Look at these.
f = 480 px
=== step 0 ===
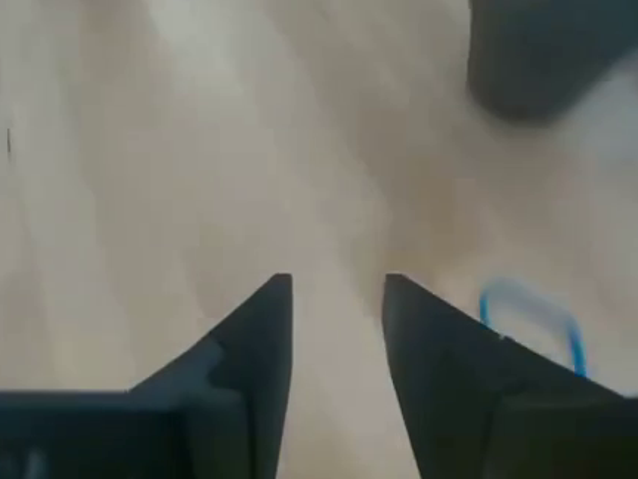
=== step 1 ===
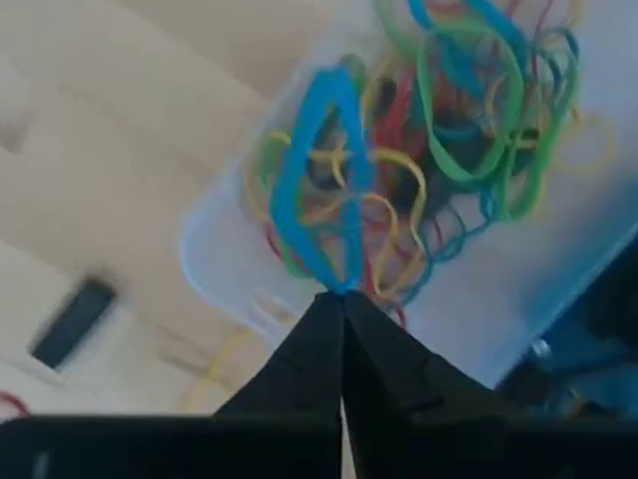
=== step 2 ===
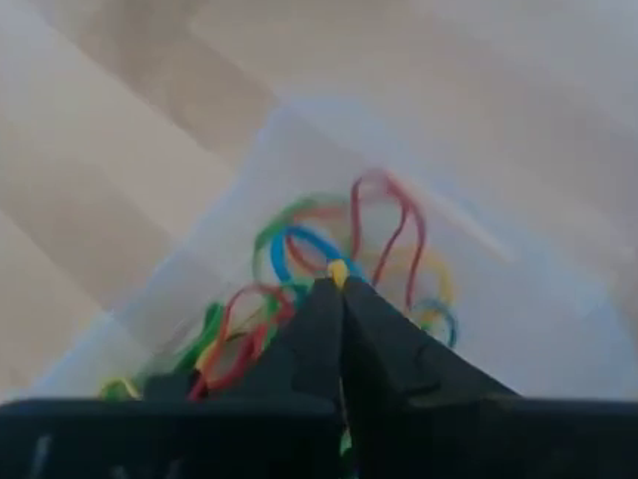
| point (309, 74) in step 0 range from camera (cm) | 37.8 |
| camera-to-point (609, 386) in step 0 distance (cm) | 27.4 |
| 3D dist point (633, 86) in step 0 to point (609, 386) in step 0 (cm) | 22.4 |
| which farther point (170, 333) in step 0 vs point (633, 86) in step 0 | point (633, 86) in step 0 |
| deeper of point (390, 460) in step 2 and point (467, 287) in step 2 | point (467, 287) in step 2 |
